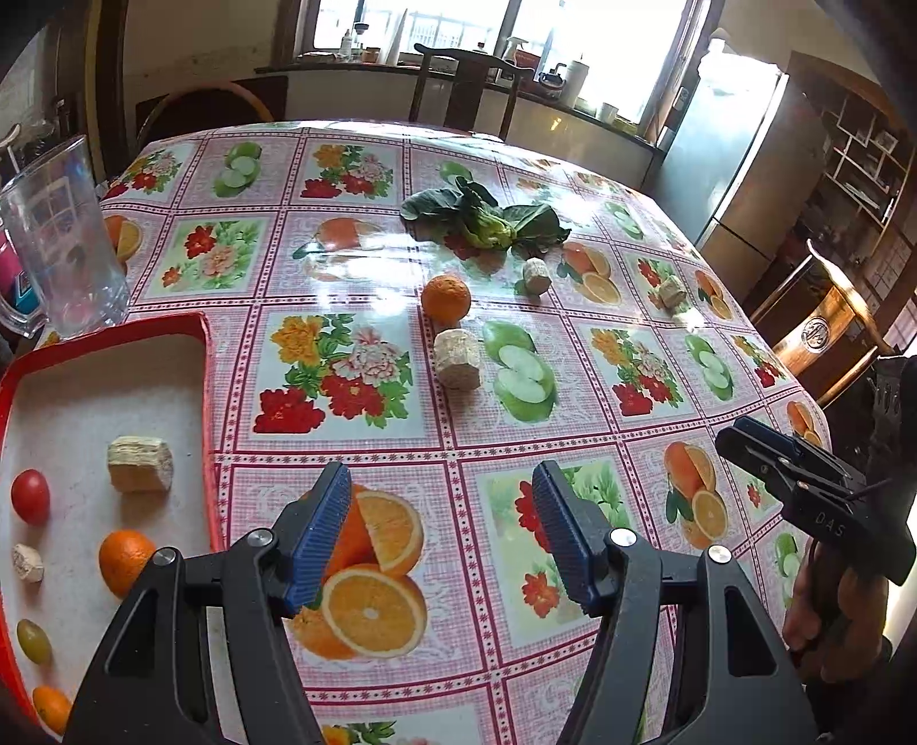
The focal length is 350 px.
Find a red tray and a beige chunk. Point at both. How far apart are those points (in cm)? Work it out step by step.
Red tray: pixel (208, 401), depth ≈ 14.5 cm
Beige chunk: pixel (457, 361), depth ≈ 20.2 cm
Offset in the image plane ≈ 12.5 cm
Depth offset = 20.2 − 14.5 = 5.7 cm
Straight-line distance = √(offset in the image plane² + depth offset²) = √(12.5² + 5.7²) = 13.7 cm
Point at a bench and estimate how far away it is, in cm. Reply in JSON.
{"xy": [461, 91], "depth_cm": 101.3}
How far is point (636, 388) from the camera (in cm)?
25.8
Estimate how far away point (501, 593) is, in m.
0.149
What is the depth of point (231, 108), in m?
0.961
